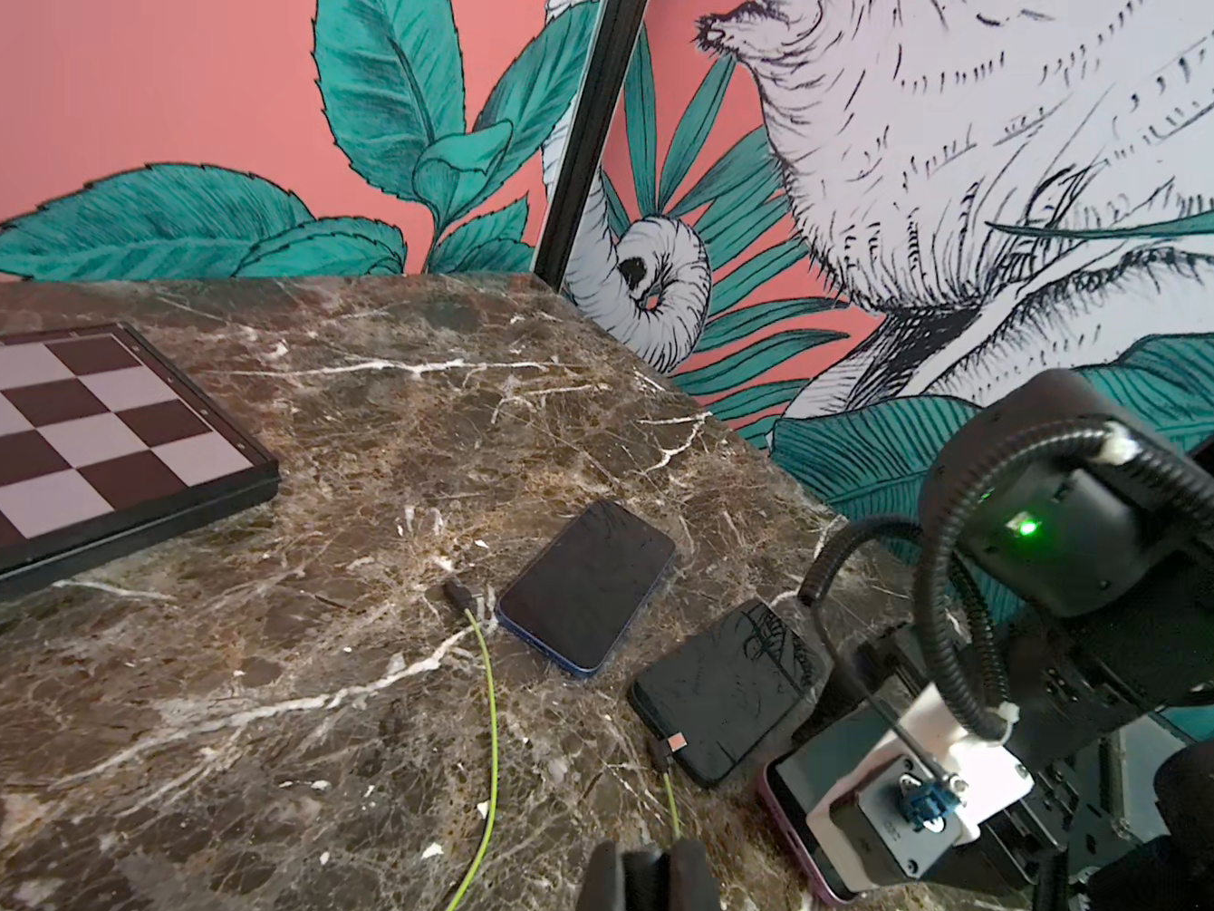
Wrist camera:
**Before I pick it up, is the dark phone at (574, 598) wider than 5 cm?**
yes

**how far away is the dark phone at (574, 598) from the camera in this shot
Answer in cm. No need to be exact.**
That's 39 cm.

